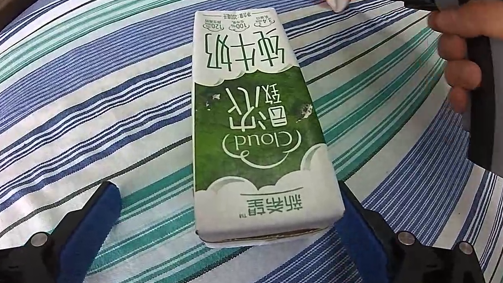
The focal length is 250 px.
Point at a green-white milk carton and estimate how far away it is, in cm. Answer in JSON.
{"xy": [264, 176], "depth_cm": 7.8}
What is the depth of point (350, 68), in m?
0.166
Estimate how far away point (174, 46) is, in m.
0.172
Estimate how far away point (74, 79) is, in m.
0.153
